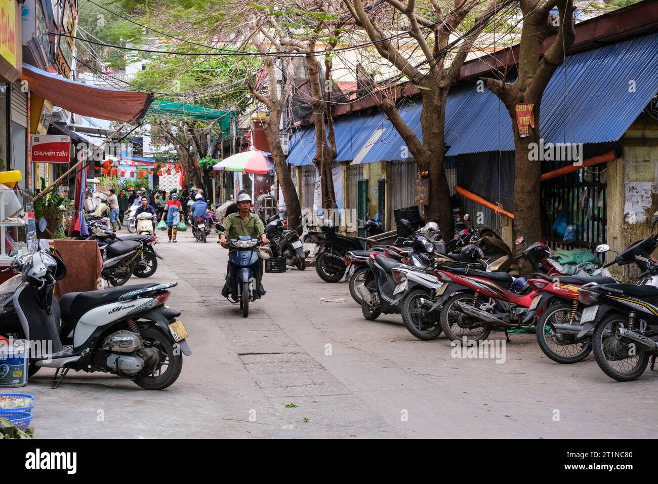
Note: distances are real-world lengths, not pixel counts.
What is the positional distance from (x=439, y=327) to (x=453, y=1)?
8267 mm

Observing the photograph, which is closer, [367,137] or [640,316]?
[640,316]

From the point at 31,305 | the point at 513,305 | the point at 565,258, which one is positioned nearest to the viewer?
the point at 31,305

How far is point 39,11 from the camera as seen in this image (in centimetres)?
1285

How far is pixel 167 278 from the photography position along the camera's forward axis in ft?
52.3

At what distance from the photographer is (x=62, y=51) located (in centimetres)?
1909

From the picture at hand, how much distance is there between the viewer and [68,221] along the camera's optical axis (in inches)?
670

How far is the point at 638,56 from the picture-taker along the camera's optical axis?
10516 millimetres

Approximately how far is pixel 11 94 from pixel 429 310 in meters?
8.03

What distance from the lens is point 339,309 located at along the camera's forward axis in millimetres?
12312

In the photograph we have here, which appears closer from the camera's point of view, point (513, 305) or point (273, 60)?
point (513, 305)

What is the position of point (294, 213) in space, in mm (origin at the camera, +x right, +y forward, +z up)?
(-1035, 21969, 867)

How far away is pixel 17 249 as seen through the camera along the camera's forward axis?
8.52 m

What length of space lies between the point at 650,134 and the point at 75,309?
8.10m

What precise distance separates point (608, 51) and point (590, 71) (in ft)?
1.27

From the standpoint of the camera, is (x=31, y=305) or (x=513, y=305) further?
(x=513, y=305)

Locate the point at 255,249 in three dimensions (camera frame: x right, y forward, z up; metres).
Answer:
(-1.16, 11.41, -0.12)

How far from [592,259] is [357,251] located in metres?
3.86

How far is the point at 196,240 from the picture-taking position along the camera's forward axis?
2816 centimetres

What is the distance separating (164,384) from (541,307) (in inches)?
179

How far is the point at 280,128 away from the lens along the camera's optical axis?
30203 millimetres

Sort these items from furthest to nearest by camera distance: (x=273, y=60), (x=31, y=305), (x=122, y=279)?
1. (x=273, y=60)
2. (x=122, y=279)
3. (x=31, y=305)

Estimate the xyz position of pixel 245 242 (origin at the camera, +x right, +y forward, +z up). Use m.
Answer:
(-1.28, 11.19, 0.00)
